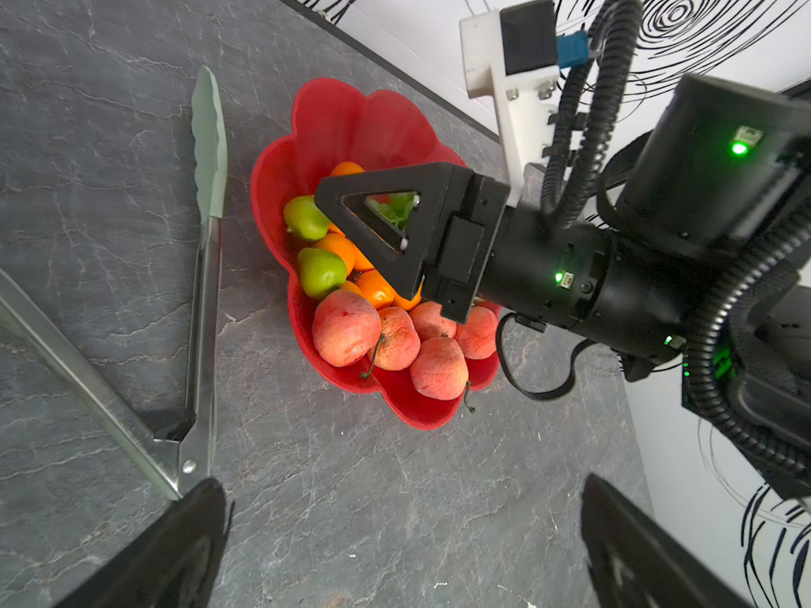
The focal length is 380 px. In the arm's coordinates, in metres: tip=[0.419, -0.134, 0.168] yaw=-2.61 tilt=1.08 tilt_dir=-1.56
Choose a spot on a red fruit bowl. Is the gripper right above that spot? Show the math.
Red fruit bowl: pixel (372, 130)
Going straight down, the gripper lands at: (190, 474)
Error right in the picture ≈ 0.084 m
Error up in the picture ≈ 0.246 m
Picture right, in the arm's axes = (cos(yaw), sin(yaw)) = (cos(-2.61), sin(-2.61)) = (-0.862, -0.507)
Picture up, in the arm's axes = (-sin(yaw), cos(yaw)) = (0.507, -0.862)
Move = error right × picture right + error up × picture up = 0.084 × (-0.862, -0.507) + 0.246 × (0.507, -0.862) = (0.052, -0.255) m
New position = tip + move = (0.419, -0.134) + (0.052, -0.255) = (0.471, -0.389) m
Length of the move = √(0.052² + (-0.255)²) = 0.260 m
Lined up (within 0.02 m)? 0.260 ≥ 0.02, so no
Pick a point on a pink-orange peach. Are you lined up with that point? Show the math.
Pink-orange peach: pixel (475, 336)
Going straight down, the gripper lands at: (190, 474)
Error right in the picture ≈ 0.182 m
Error up in the picture ≈ 0.091 m
Picture right, in the arm's axes = (cos(yaw), sin(yaw)) = (cos(-2.61), sin(-2.61)) = (-0.862, -0.507)
Picture up, in the arm's axes = (-sin(yaw), cos(yaw)) = (0.507, -0.862)
Move = error right × picture right + error up × picture up = 0.182 × (-0.862, -0.507) + 0.091 × (0.507, -0.862) = (-0.111, -0.171) m
New position = tip + move = (0.419, -0.134) + (-0.111, -0.171) = (0.308, -0.305) m
Length of the move = √((-0.111)² + (-0.171)²) = 0.204 m
Lined up (within 0.02 m)? 0.204 ≥ 0.02, so no
